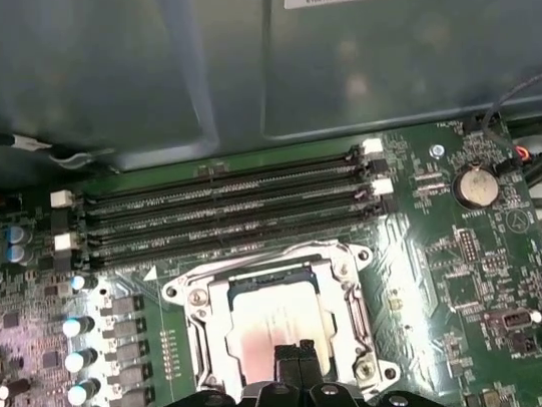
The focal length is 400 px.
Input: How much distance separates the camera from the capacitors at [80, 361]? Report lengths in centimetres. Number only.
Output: 17.2
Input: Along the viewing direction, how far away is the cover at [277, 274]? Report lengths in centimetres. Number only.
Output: 18.7
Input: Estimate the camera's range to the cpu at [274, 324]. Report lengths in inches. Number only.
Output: 7.1
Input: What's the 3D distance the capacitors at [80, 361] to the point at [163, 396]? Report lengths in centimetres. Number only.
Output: 4.0
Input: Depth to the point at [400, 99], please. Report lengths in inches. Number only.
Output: 7.2
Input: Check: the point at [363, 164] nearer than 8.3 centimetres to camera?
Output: No.
